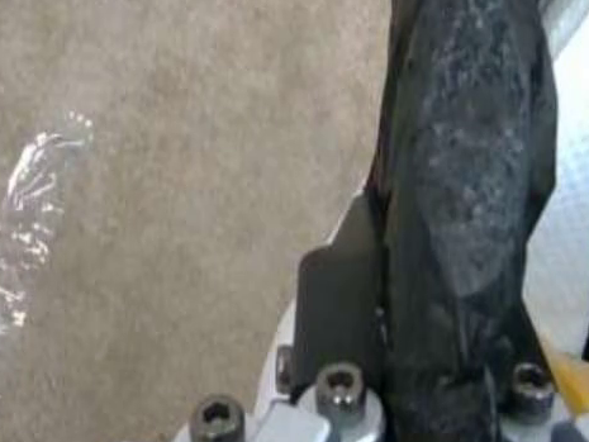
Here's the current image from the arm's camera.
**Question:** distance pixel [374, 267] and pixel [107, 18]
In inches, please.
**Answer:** 21.7

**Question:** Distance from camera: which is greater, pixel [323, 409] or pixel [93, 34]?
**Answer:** pixel [93, 34]

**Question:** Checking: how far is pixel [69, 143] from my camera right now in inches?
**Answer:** 22.0

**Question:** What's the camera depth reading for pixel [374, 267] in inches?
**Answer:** 4.6

